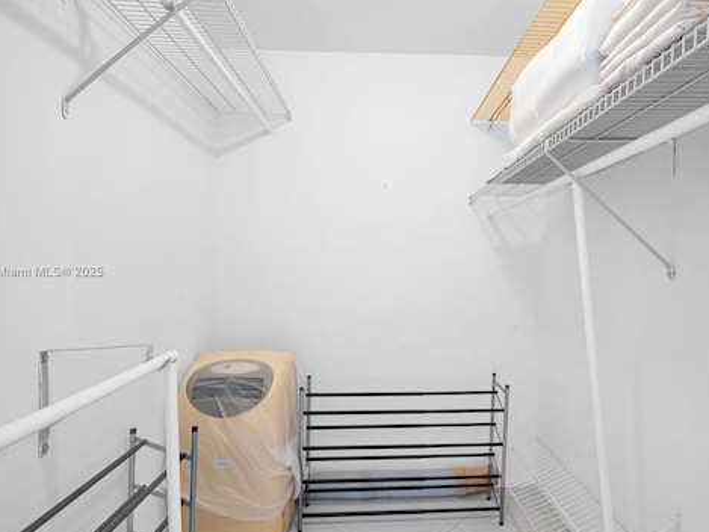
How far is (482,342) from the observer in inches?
88.9

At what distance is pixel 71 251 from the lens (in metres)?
1.18

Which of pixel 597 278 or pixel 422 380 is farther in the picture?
pixel 422 380

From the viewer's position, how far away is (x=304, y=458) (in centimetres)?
210

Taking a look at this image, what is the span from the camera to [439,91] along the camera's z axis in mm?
2262

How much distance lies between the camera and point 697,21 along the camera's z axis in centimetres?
67

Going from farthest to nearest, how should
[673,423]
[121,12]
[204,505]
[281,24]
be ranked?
[281,24]
[204,505]
[121,12]
[673,423]

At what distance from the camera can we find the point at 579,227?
117 centimetres

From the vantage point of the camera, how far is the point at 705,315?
1.08 meters

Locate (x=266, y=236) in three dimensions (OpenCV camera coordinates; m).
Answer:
(-0.46, -0.16, 2.29)

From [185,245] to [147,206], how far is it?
355mm

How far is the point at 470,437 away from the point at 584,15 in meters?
2.03

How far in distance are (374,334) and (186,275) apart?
3.24 feet

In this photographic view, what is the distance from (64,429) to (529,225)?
85.8 inches

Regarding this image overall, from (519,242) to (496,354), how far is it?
65cm

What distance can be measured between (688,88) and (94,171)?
1533 millimetres

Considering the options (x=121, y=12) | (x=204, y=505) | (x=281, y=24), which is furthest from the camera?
(x=281, y=24)

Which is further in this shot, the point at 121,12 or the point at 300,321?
the point at 300,321

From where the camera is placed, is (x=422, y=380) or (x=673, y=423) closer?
(x=673, y=423)

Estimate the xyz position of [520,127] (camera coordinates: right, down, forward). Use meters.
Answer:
(0.61, -0.50, 1.46)

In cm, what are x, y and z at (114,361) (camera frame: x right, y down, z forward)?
(-73, 30, 133)

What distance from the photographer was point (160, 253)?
1.68 metres

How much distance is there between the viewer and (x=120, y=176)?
1.41 metres
